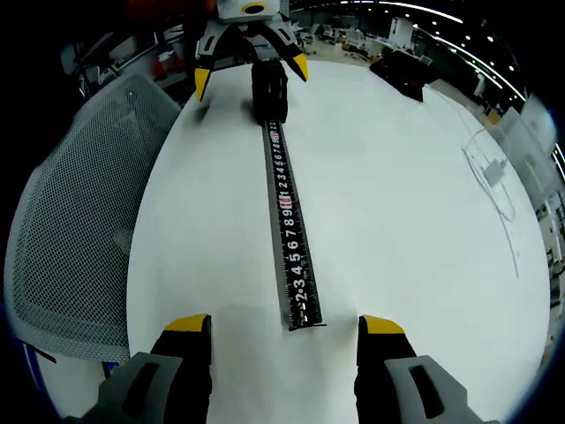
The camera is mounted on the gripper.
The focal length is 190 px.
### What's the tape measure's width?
2.6 centimeters

